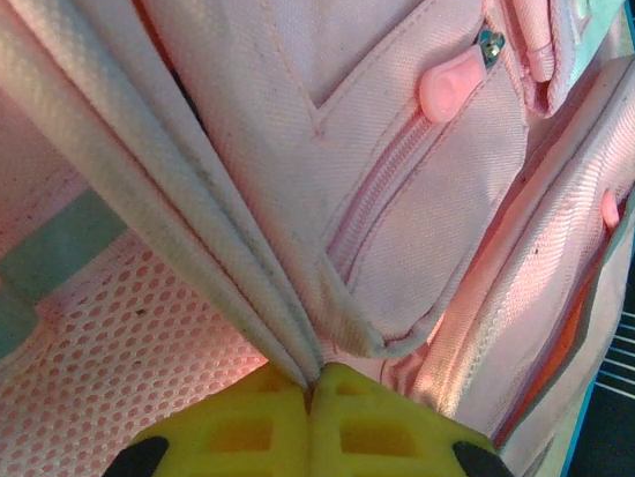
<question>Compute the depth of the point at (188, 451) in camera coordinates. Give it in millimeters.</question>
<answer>It's about 61mm away.</answer>
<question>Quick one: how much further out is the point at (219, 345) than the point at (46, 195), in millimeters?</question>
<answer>The point at (219, 345) is 22mm farther back.</answer>
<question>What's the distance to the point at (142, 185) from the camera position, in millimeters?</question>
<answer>I'd estimate 66mm.</answer>
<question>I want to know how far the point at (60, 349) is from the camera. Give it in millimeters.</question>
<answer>83mm or so.</answer>
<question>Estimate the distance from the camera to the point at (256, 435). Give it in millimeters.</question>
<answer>I'd say 71mm.</answer>
